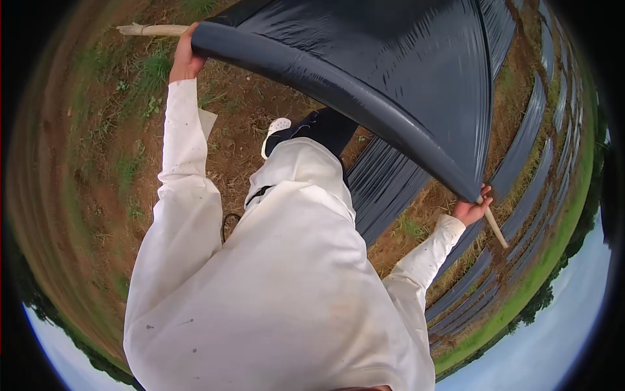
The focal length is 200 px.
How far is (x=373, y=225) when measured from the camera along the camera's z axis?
1.459m

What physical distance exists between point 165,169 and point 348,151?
1.182 meters

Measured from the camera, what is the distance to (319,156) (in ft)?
1.657

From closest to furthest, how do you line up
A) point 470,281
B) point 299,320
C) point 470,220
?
point 299,320, point 470,220, point 470,281

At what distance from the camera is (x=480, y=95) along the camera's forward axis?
34.6 cm

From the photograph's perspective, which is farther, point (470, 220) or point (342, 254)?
point (470, 220)

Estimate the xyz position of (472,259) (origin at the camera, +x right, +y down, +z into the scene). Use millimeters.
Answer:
(2350, 902, 2130)

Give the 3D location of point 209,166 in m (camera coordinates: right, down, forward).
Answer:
(-0.677, -0.206, 1.192)

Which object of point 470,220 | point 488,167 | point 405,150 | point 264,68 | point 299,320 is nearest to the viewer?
point 299,320

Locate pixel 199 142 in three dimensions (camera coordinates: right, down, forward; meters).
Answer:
(-0.196, -0.097, 0.301)

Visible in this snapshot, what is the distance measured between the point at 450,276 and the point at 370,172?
2025 millimetres

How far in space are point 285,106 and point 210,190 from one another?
1025 mm

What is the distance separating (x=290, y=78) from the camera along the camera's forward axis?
0.292 m

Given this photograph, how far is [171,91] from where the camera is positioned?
26.3 cm

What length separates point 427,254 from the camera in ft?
1.420

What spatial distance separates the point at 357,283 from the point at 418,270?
0.915 ft

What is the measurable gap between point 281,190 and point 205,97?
0.982m

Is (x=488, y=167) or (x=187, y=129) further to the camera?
(x=488, y=167)

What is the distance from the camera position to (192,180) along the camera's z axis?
11.43 inches

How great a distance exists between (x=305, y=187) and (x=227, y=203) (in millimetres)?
1243

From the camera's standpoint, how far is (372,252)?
5.921 ft

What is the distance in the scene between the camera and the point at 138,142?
1099mm
